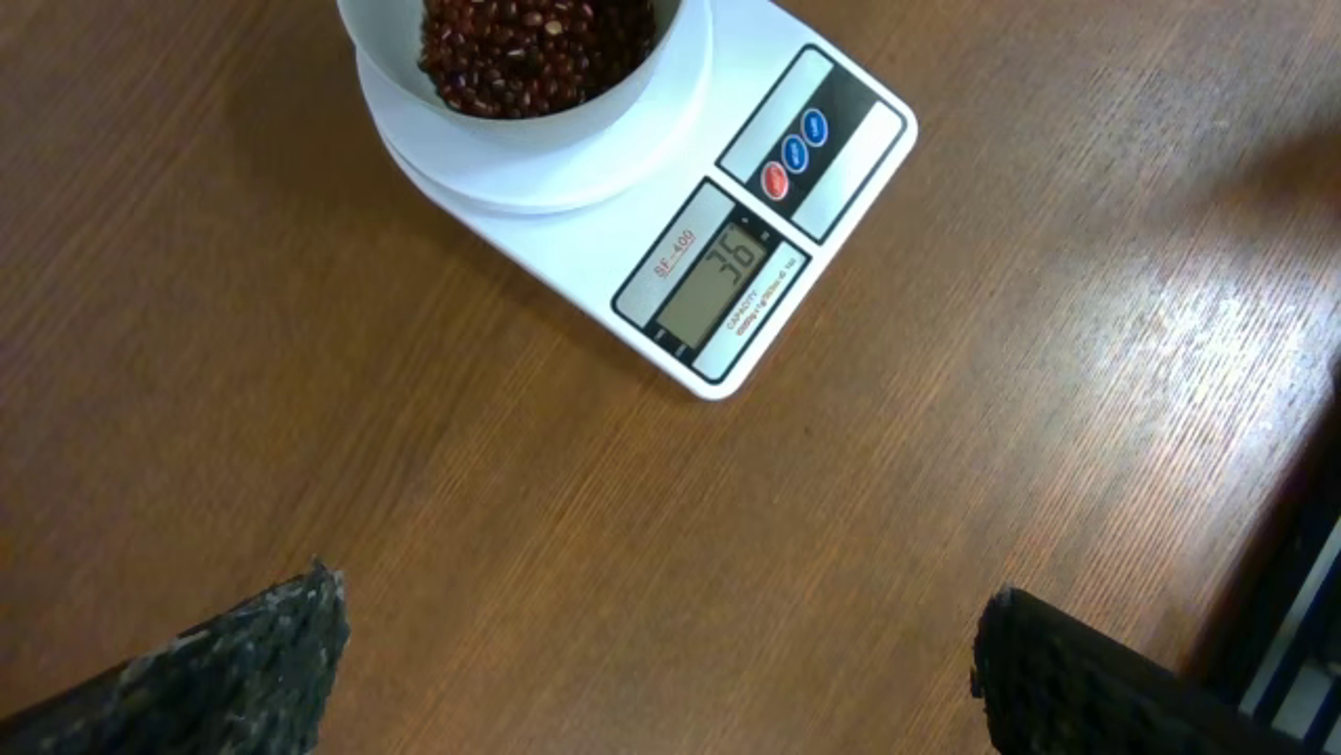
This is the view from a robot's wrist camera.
What's the actual width across the display, in millimetres?
Approx. 21 mm.
What's the straight distance from the white bowl near x=583, y=118 over to the display near x=734, y=259, in millimetres?
Approx. 83 mm.
Work out how far the scale is from the camera's viewpoint. (in millimetres)
Approx. 280 mm.
how long is the display actually, not in the image
(in millimetres)
Approx. 52 mm.
The white bowl — depth, in millimetres?
Approx. 235 mm.
